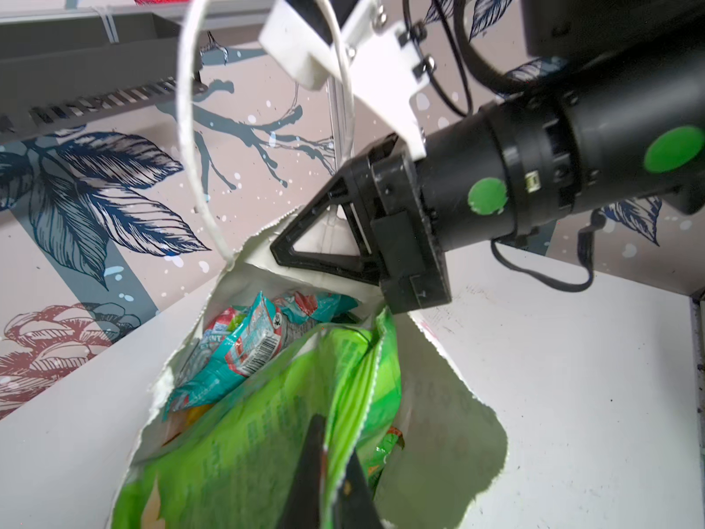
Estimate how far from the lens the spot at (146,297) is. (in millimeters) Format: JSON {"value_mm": 525}
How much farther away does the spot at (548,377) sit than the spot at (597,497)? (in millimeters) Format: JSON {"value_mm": 97}
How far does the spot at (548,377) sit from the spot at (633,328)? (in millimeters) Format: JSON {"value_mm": 161}
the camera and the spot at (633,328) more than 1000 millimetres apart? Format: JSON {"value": false}
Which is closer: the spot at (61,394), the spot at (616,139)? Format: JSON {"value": "spot at (616,139)"}
